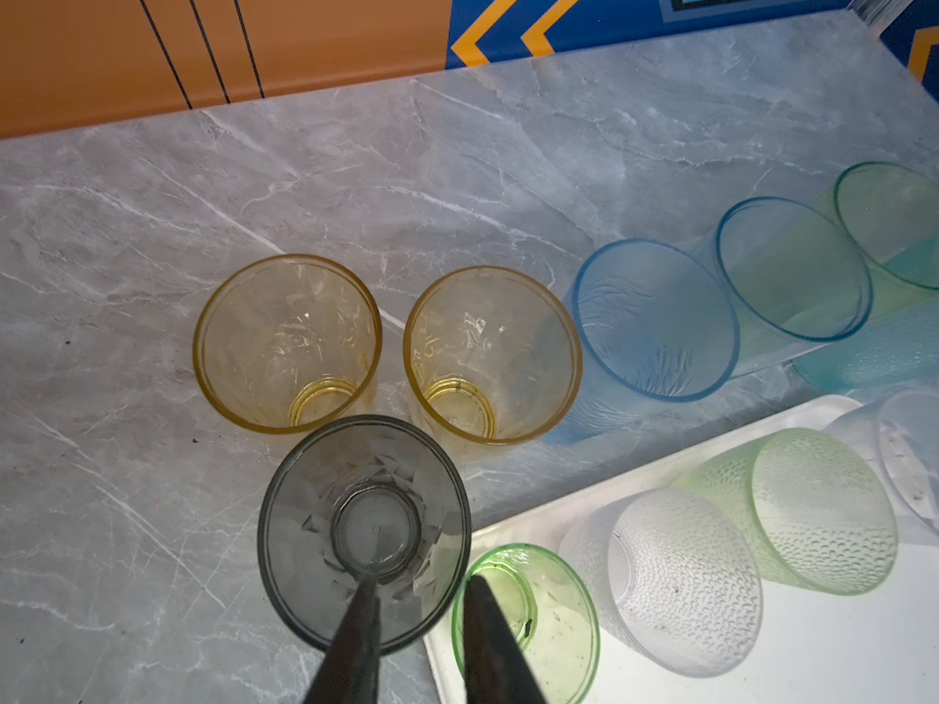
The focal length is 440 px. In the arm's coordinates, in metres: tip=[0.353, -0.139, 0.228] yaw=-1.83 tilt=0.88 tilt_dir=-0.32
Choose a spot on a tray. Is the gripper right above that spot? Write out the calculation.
Tray: at (911, 666)
Where the gripper would land: (396, 575)
Offset right in the image: about 0.345 m
Offset up in the image: about -0.055 m
Image right, in the arm's axes = (cos(yaw), sin(yaw)) = (cos(-1.83), sin(-1.83)) = (-0.256, -0.967)
Image up, in the arm's axes = (-sin(yaw), cos(yaw)) = (0.967, -0.256)
Move = offset right * image right + offset up * image up = 0.345 * (-0.256, -0.967) + (-0.055) * (0.967, -0.256) = (-0.142, -0.320) m
Target = tip + move = (0.353, -0.139) + (-0.142, -0.320) = (0.211, -0.459) m
Distance to move = sqrt((-0.142)^2 + (-0.320)^2) = 0.350 m
Lined up (within 0.02 m)? 0.350 >= 0.02, so no
